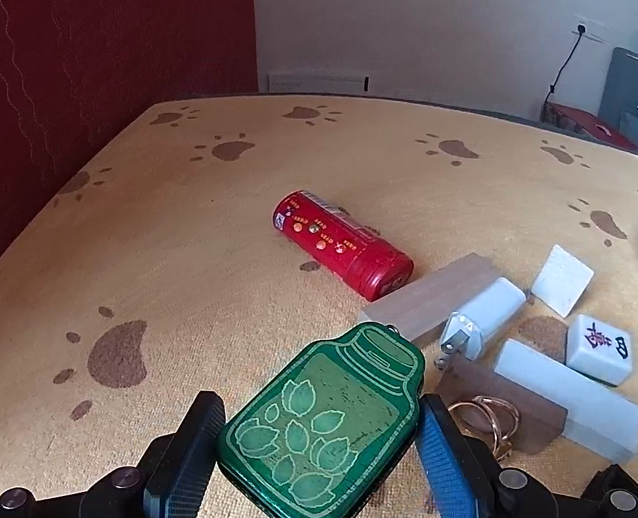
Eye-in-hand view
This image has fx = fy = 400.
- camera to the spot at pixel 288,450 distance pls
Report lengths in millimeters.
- approx. 93 millimeters
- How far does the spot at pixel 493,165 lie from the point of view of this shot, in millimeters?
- approx. 353 millimeters
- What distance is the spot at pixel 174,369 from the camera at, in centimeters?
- approx. 18.1 centimeters
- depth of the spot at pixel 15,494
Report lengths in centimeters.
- approx. 5.7 centimeters
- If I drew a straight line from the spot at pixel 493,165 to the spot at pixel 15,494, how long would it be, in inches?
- approx. 15.9 inches
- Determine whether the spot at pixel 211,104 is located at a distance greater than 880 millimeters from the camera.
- no
